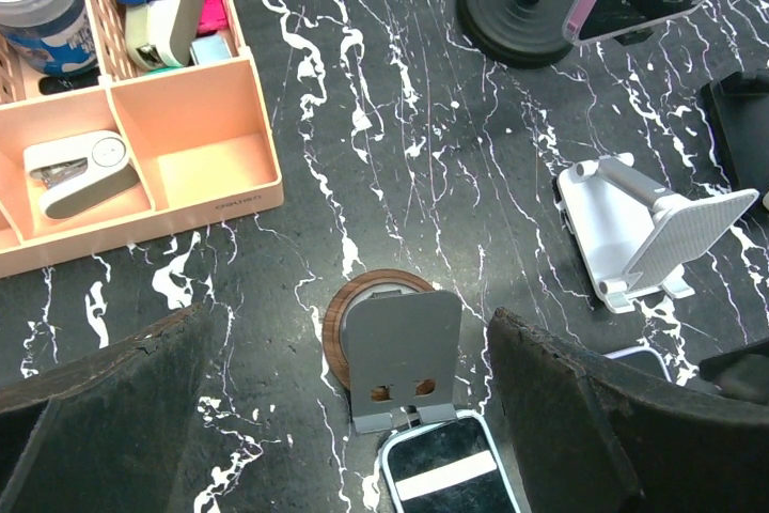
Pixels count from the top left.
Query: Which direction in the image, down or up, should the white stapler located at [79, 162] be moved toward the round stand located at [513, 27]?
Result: Up.
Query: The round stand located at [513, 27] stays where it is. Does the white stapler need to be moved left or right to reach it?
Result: Right.
